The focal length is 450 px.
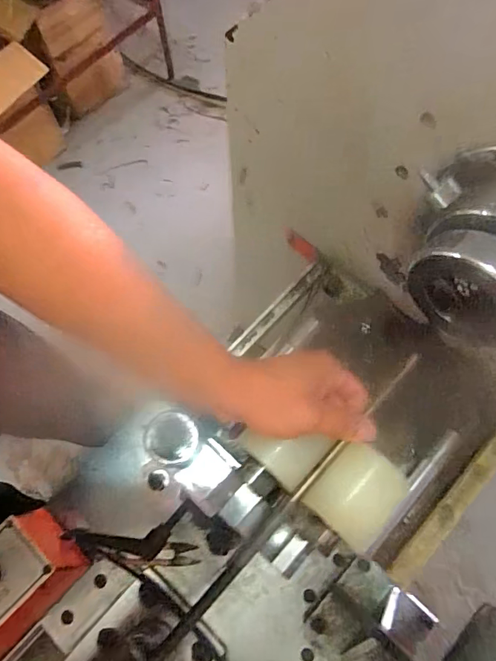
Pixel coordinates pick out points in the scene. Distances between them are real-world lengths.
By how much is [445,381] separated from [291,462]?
0.381 metres

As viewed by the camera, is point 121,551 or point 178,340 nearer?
point 178,340

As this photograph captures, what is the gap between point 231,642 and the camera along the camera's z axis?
18.04 inches

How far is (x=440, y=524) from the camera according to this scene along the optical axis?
0.589 meters

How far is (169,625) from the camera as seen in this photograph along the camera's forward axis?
0.456 metres

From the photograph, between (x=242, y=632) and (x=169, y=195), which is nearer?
(x=242, y=632)

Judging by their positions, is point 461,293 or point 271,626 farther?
point 271,626

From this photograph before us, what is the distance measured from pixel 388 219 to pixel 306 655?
1.652ft

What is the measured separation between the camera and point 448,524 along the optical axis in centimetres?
58.6

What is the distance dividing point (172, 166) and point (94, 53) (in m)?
0.404

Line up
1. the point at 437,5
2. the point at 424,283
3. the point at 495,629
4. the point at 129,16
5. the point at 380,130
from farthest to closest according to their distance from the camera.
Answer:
the point at 129,16 > the point at 380,130 > the point at 424,283 > the point at 437,5 > the point at 495,629

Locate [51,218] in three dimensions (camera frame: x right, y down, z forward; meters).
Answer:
(-0.135, -0.075, 0.301)

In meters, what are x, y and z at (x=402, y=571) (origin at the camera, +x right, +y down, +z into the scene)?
(0.195, 0.309, 0.566)

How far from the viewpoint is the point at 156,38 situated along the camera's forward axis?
1883 millimetres

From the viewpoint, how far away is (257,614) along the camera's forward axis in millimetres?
471

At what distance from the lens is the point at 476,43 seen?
0.374m

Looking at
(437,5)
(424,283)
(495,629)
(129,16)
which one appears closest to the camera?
(495,629)

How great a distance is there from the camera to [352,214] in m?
0.610

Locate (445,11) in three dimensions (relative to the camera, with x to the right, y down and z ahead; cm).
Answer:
(15.1, -24.5, 37.3)

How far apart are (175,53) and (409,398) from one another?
68.16 inches

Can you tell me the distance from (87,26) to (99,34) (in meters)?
0.042

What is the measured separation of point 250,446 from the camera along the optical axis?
38.9 centimetres

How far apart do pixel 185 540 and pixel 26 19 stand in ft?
5.139
